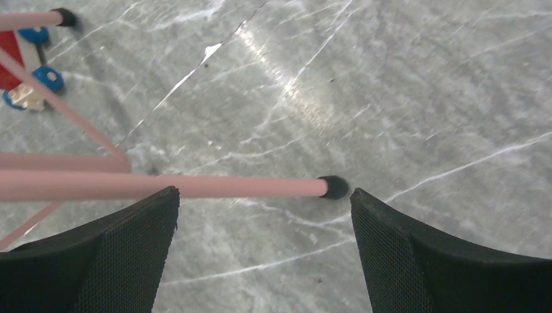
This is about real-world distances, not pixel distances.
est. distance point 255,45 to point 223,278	0.223 m
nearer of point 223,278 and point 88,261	point 88,261
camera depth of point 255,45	0.282 m
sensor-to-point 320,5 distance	0.266 m
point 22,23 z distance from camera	0.321 m
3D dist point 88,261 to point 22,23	0.374 m
